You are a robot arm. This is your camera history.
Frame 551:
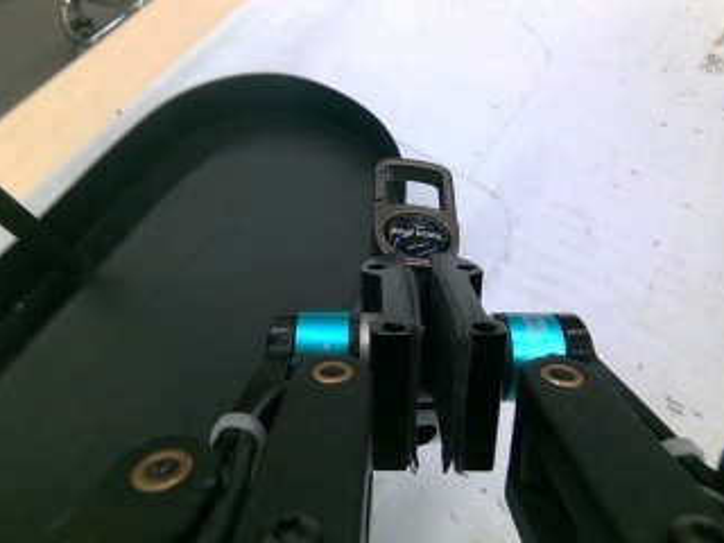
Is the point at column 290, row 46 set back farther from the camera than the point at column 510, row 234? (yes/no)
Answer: yes
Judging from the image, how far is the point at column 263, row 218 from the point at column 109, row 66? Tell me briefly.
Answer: Estimated: 18.9 centimeters.
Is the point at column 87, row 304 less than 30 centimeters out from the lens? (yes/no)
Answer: yes
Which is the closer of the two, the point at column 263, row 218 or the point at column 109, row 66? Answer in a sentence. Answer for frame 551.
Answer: The point at column 263, row 218 is nearer the lens.
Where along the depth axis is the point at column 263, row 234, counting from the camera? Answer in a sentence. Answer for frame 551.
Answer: That's 25.8 centimeters.
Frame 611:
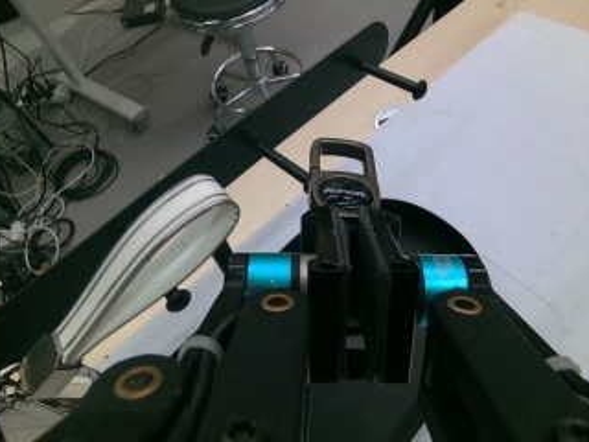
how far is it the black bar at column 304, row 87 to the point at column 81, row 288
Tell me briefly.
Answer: roughly 12.3 centimeters
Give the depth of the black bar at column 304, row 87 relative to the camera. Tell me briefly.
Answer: About 18.0 centimeters from the camera.
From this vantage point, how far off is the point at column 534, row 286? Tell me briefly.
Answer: Around 30.3 centimeters.
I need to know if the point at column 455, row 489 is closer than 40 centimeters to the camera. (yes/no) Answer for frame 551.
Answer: yes
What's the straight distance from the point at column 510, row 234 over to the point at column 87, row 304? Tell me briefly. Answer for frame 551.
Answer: About 21.8 centimeters apart.
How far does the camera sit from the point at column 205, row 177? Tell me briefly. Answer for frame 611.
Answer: Roughly 13.4 centimeters from the viewpoint.
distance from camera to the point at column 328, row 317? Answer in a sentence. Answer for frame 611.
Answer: That's 8.0 centimeters.
